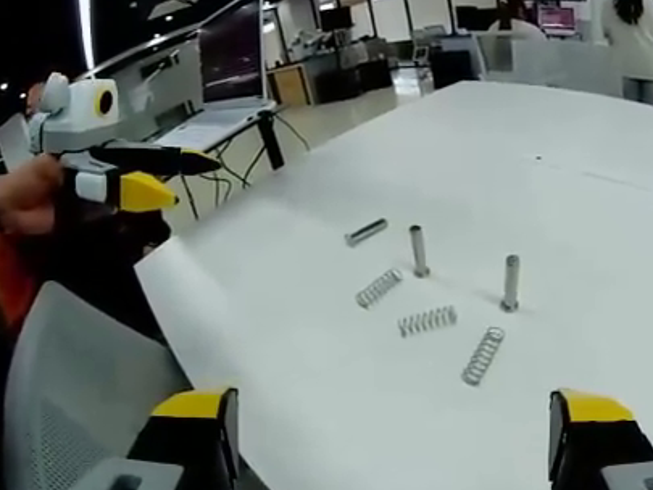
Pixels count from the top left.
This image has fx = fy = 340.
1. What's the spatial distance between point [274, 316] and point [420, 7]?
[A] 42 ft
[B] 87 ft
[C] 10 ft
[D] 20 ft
[D] 20 ft
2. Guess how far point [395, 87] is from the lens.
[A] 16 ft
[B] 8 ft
[A] 16 ft
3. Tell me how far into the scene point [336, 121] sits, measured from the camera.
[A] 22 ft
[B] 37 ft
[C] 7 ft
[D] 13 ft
[D] 13 ft
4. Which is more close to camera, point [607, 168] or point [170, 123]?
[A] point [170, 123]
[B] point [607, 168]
[B] point [607, 168]
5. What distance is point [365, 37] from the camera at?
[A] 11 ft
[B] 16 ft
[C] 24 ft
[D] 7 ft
[B] 16 ft
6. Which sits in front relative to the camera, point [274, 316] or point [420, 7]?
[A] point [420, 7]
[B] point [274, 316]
[B] point [274, 316]
